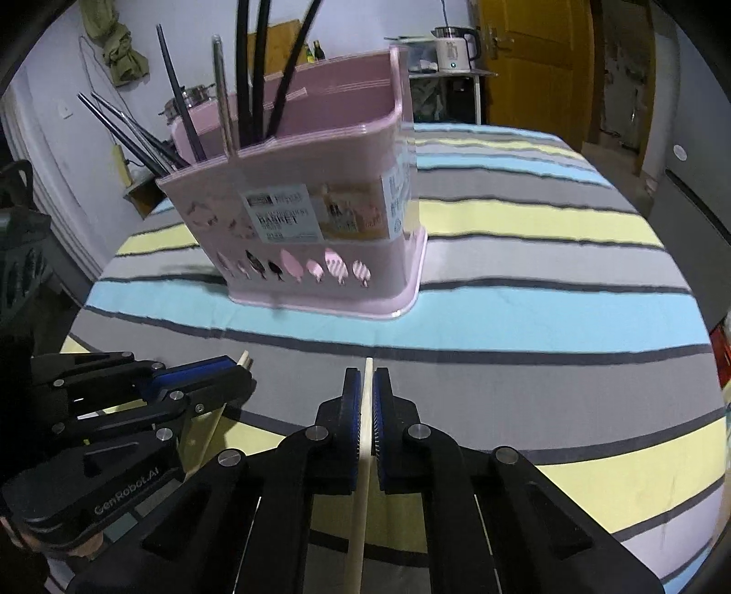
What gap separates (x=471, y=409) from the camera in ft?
0.40

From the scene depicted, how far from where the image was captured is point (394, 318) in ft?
0.54

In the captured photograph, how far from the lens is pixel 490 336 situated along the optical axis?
5.59 inches

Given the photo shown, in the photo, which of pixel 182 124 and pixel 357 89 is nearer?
pixel 357 89

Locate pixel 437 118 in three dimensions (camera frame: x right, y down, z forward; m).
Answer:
(0.414, -1.048, 1.276)

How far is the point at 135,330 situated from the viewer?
20.7 cm

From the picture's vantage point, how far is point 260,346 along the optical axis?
0.17 meters

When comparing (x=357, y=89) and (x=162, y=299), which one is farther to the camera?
(x=162, y=299)

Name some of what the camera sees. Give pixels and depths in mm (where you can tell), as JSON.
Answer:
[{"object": "pink utensil basket", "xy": [347, 151], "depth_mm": 91}, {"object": "kettle", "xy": [452, 46]}, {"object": "yellow door", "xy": [526, 55]}]

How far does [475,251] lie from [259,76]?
0.17 meters

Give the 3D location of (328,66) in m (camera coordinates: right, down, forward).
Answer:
(-0.023, -0.153, 0.130)

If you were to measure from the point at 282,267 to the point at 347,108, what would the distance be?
9.6cm

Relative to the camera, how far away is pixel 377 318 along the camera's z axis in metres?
0.17

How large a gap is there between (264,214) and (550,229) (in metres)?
0.20

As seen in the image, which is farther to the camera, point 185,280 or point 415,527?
point 185,280

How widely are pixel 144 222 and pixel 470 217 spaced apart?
0.52m

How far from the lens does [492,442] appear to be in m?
0.11

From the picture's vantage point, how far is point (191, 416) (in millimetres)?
103
